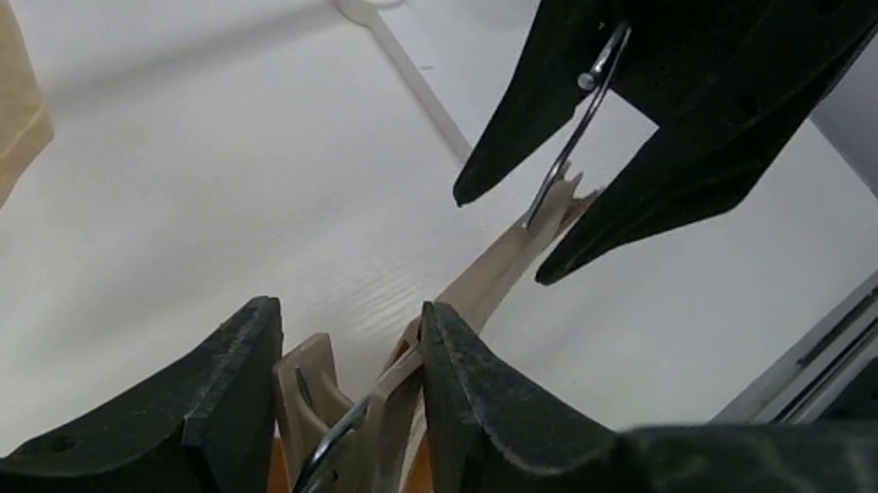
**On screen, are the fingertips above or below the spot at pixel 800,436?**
Above

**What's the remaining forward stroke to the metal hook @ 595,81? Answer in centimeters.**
About 10.7 centimeters

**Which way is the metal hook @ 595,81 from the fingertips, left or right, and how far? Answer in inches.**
Right: 3.2 inches

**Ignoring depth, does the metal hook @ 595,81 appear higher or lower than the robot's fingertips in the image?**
Higher

